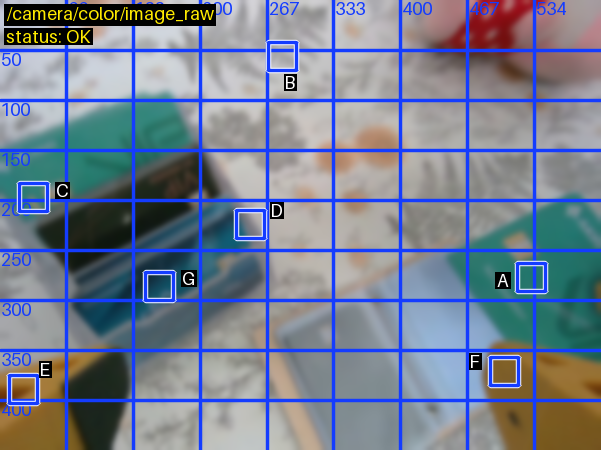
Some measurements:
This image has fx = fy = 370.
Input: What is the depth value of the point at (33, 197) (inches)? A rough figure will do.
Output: 7 inches
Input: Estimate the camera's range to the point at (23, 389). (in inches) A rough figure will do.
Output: 3 inches
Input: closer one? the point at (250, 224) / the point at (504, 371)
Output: The point at (504, 371)
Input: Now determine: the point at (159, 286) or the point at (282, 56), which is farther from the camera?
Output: The point at (282, 56)
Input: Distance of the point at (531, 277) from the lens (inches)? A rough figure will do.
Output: 6 inches
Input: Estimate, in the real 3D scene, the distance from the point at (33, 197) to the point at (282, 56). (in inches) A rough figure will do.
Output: 9 inches
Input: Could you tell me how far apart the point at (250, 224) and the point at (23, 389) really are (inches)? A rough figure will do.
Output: 6 inches
